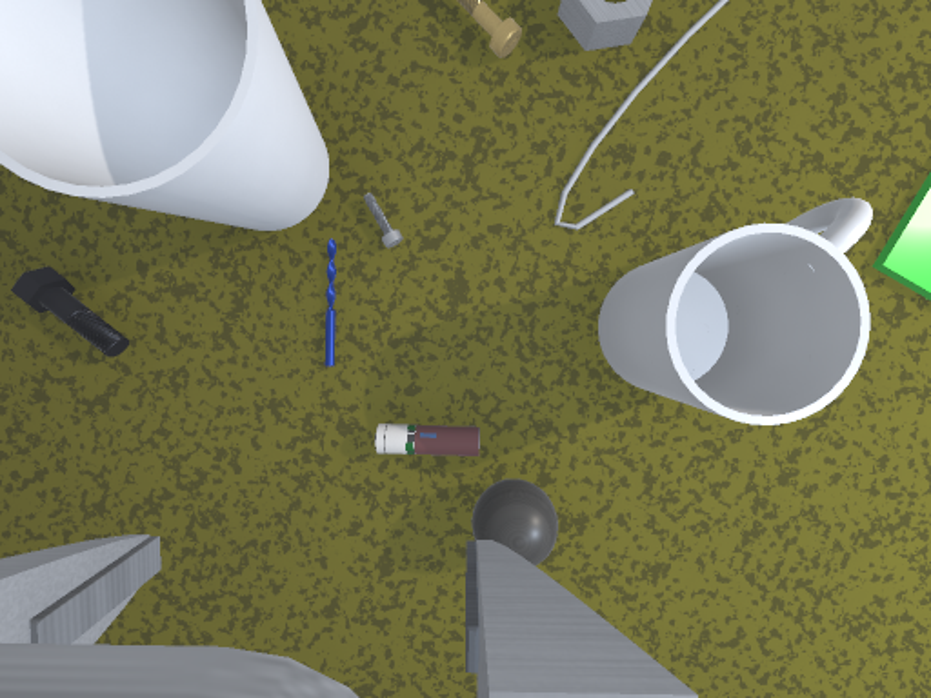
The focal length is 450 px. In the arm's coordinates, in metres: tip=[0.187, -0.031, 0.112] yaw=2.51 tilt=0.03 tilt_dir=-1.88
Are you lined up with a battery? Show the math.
Battery: pixel (428, 440)
Spot straight below the gripper: (401, 430)
Error right in the image ≈ 0.013 m
Error up in the image ≈ -0.004 m
Image right, in the arm's axes = (cos(yaw), sin(yaw)) = (cos(2.51), sin(2.51)) = (-0.807, 0.590)
Image up, in the arm's axes = (-sin(yaw), cos(yaw)) = (-0.590, -0.807)
Move = error right × image right + error up × image up = 0.013 × (-0.807, 0.590) + (-0.004) × (-0.590, -0.807) = (-0.008, 0.011) m
Target = tip + move = (0.187, -0.031) + (-0.008, 0.011) = (0.179, -0.020) m
Distance to move = √((-0.008)² + 0.011²) = 0.014 m
Lined up (within 0.02 m)? 0.014 < 0.02, so yes
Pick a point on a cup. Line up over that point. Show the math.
Cup: pixel (157, 108)
Spot straight below the gripper: (401, 430)
Error right in the image ≈ -0.100 m
Error up in the image ≈ 0.140 m
Image right, in the arm's axes = (cos(yaw), sin(yaw)) = (cos(2.51), sin(2.51)) = (-0.807, 0.590)
Image up, in the arm's axes = (-sin(yaw), cos(yaw)) = (-0.590, -0.807)
Move = error right × image right + error up × image up = -0.100 × (-0.807, 0.590) + 0.140 × (-0.590, -0.807) = (-0.002, -0.172) m
Target = tip + move = (0.187, -0.031) + (-0.002, -0.172) = (0.185, -0.203) m
Distance to move = √((-0.002)² + (-0.172)²) = 0.172 m
Lined up before moving (within 0.02 m)? 0.172 ≥ 0.02, so no
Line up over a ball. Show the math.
Ball: pixel (517, 518)
Spot straight below the gripper: (401, 430)
Error right in the image ≈ 0.053 m
Error up in the image ≈ -0.032 m
Image right, in the arm's axes = (cos(yaw), sin(yaw)) = (cos(2.51), sin(2.51)) = (-0.807, 0.590)
Image up, in the arm's axes = (-sin(yaw), cos(yaw)) = (-0.590, -0.807)
Move = error right × image right + error up × image up = 0.053 × (-0.807, 0.590) + (-0.032) × (-0.590, -0.807) = (-0.024, 0.057) m
Target = tip + move = (0.187, -0.031) + (-0.024, 0.057) = (0.163, 0.026) m
Distance to move = √((-0.024)² + 0.057²) = 0.062 m
Lined up before moving (within 0.02 m)? 0.062 ≥ 0.02, so no
